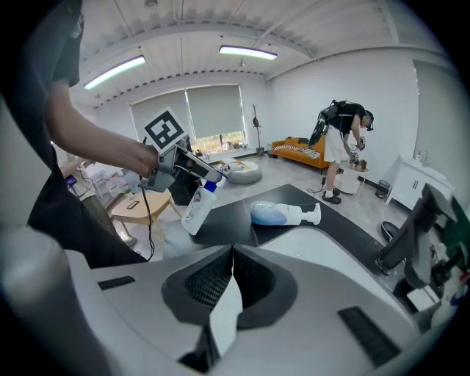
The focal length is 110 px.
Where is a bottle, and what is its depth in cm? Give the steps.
Pixel: (265, 213)
Opposite edges: (285, 205), (285, 225)
Size in pixels = 225 - 205 = 20 px
Physical size: about 4.7 cm
Distance from the camera = focal length * physical size / size in pixels = 110 * 4.7 / 20 = 25.9 cm
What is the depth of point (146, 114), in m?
2.380
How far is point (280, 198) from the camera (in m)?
0.363
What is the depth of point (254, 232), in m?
0.260
